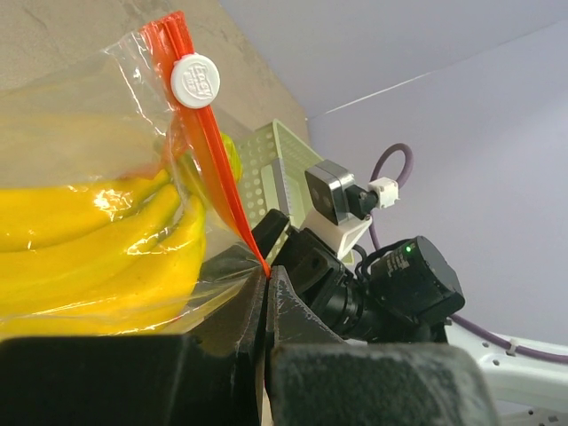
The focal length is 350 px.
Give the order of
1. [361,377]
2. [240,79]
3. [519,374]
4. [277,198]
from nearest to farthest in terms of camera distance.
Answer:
[361,377]
[519,374]
[277,198]
[240,79]

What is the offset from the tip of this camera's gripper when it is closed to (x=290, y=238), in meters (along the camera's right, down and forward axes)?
(0.010, -0.006, 0.144)

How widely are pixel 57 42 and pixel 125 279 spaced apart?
219 millimetres

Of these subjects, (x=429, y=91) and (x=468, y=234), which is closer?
(x=468, y=234)

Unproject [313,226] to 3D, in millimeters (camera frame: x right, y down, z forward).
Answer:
(21, 9, 288)

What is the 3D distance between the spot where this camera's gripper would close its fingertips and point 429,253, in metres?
0.186

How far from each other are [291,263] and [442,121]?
2.463ft

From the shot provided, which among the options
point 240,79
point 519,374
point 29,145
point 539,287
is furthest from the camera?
point 539,287

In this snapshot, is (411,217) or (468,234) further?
(411,217)

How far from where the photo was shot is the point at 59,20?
0.965 feet

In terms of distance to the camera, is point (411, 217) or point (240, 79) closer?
point (240, 79)

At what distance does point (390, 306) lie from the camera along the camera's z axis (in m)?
0.293

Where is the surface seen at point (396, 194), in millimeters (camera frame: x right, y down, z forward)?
(81, -16, 261)

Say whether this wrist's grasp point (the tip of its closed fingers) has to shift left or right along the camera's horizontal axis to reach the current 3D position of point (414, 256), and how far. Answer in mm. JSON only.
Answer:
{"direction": "right", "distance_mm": 109}

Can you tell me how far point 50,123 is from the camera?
244 millimetres

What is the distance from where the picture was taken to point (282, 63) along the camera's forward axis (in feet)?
2.605

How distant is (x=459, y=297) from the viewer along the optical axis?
28.3 centimetres

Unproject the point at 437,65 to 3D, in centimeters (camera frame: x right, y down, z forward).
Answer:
(38.7, -39.1, 88.6)

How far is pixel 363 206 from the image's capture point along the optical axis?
0.832 feet

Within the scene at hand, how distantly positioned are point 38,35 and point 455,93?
871 millimetres

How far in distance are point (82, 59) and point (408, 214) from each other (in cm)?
72.9

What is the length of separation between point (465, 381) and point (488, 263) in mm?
833

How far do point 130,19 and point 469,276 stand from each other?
76.9 centimetres

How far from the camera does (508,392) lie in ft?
1.071

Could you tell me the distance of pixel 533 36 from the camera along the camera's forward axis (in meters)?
0.815

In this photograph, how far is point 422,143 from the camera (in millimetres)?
868

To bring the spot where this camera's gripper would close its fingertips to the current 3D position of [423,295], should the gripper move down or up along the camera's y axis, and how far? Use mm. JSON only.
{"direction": "down", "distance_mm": 40}
